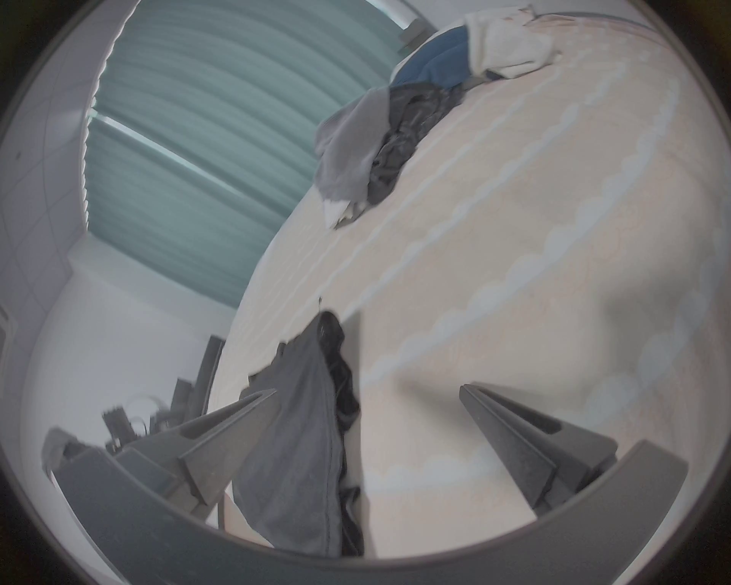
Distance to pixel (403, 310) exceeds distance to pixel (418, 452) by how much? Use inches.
Pixel (403, 310) is 2 inches farther back.
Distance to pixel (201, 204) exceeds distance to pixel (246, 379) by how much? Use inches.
Pixel (201, 204) is 36 inches farther back.
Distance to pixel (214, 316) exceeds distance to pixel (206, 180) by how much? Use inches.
Pixel (214, 316) is 38 inches farther back.
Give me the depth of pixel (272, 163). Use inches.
Pixel (272, 163) sits about 48 inches away.
